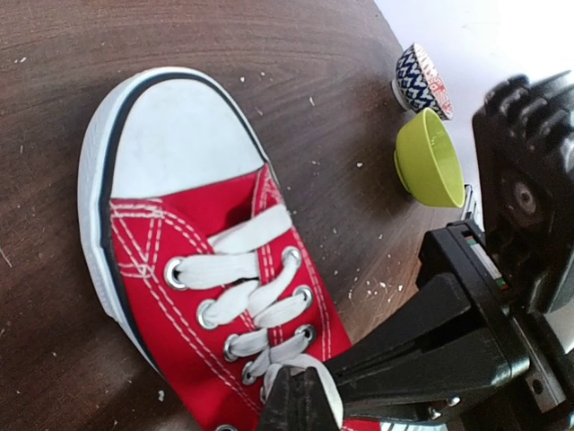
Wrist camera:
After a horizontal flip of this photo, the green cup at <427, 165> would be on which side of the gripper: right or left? left
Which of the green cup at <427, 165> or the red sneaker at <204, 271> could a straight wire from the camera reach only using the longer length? the green cup
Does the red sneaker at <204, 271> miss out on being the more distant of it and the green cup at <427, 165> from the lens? yes
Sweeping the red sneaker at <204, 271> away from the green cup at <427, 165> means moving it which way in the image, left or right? left
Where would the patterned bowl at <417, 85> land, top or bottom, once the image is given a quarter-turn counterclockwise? top
